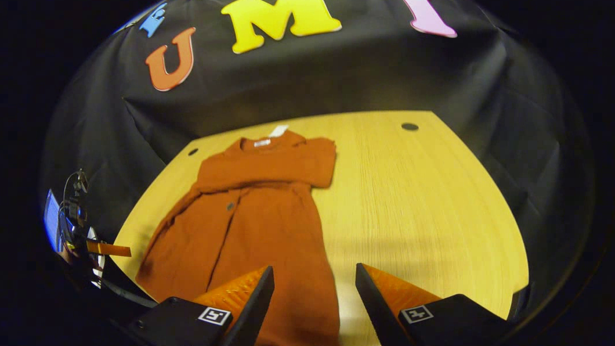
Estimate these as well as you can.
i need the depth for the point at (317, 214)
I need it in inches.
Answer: The point at (317, 214) sits about 12.3 in away.
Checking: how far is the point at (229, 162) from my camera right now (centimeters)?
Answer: The camera is 47.1 cm from the point at (229, 162).
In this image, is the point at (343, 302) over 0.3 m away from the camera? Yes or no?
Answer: no
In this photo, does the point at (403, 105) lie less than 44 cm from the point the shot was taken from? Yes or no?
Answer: no
